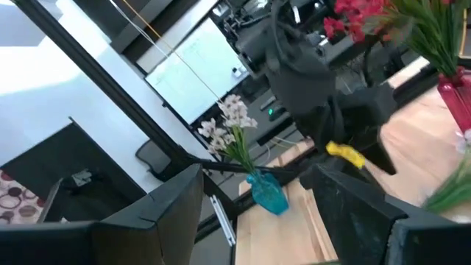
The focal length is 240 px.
The camera's distance to the yellow tag comes out to 28.5 cm.
A gripper closing on the blue vase seen at (268, 196) needs an opening of about 7.9 cm.
Physically, the blue vase seen at (268, 196) is about 13.5 cm in length.
Comparing the red vase seen at (453, 87) and the blue vase seen at (268, 196), the more distant object is the blue vase.
